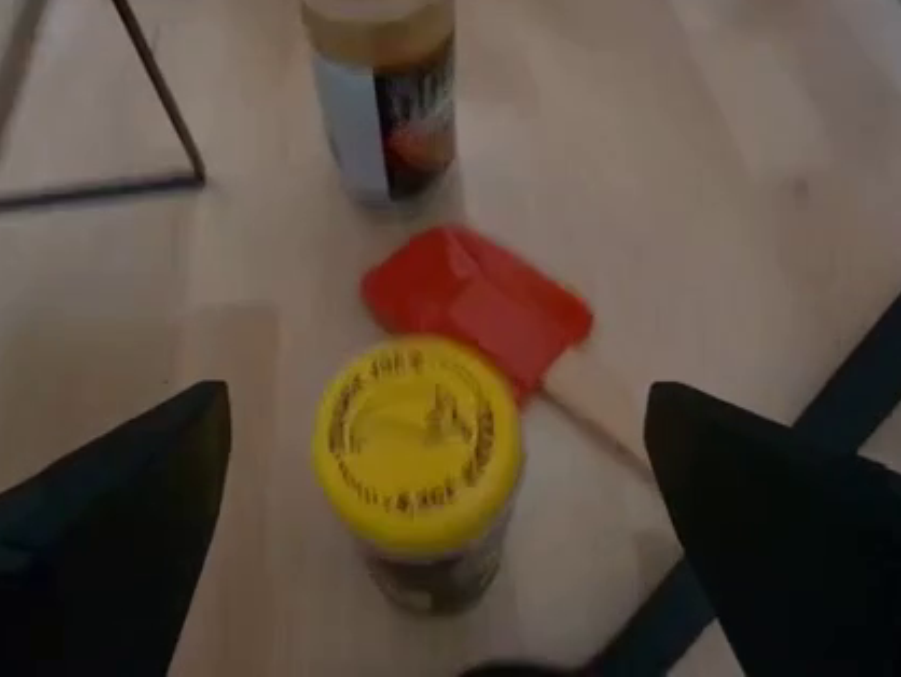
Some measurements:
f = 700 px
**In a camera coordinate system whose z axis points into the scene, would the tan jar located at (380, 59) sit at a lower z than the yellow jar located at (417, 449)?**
No

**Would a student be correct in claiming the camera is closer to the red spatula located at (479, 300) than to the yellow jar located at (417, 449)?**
No

